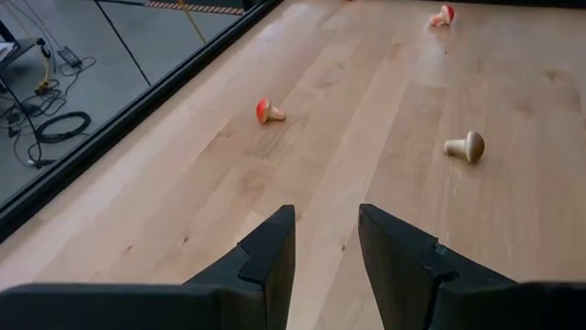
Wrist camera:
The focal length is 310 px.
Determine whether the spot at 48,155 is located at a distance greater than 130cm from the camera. Yes.
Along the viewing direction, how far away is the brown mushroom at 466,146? About 29.5cm from the camera.
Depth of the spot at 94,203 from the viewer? That's 32.0cm.
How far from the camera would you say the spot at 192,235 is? Around 28.1cm.
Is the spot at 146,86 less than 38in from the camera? No.
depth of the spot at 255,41 Roughly 53.5cm.
